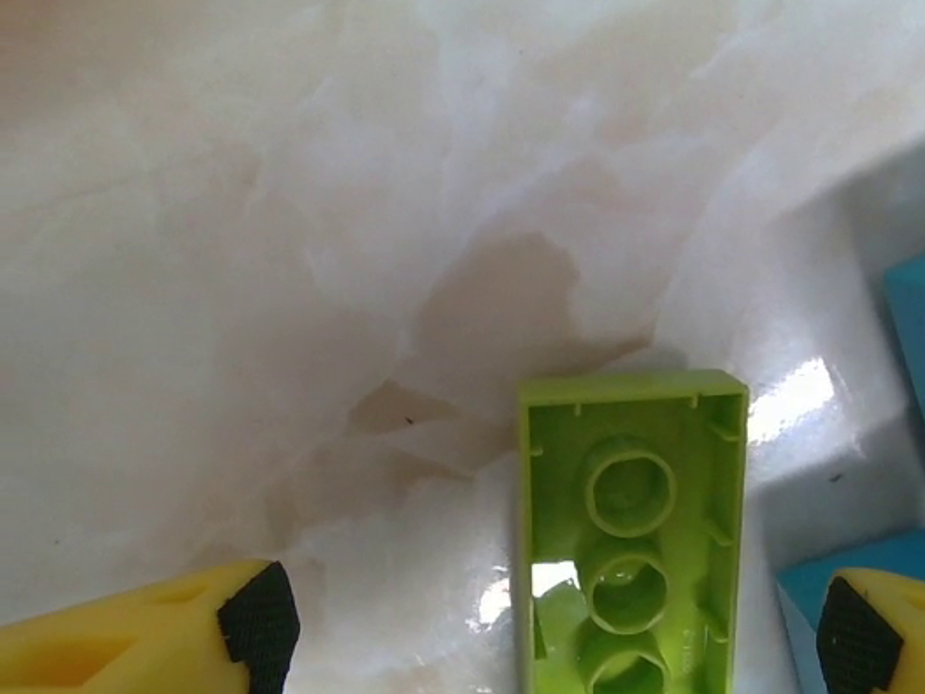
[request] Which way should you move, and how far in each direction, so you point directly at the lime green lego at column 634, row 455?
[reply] The move is 1.1 cm to the right and 1.5 cm up.
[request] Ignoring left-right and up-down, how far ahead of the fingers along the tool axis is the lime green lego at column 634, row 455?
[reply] About 1.2 cm along the axis.
